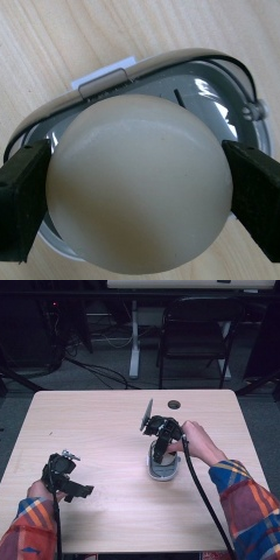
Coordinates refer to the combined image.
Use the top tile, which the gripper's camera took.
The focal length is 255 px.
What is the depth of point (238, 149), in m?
0.088
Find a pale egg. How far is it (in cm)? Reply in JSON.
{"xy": [138, 184], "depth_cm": 7.5}
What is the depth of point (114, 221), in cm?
7.8
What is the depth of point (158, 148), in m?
0.074
